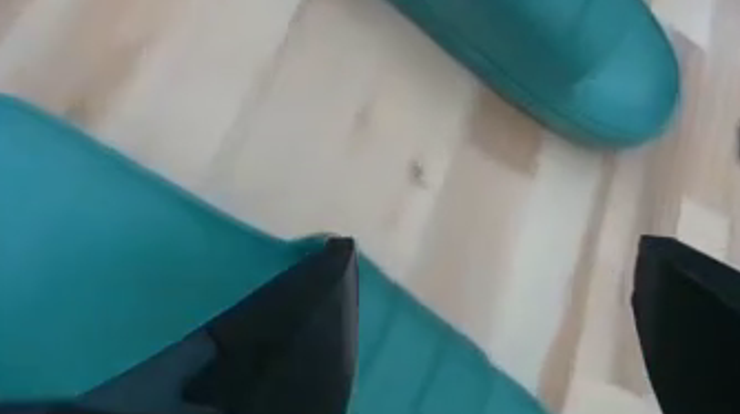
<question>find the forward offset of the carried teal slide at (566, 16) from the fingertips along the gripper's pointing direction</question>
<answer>0.221 metres</answer>
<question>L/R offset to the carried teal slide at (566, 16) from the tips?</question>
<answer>right 0.046 metres</answer>
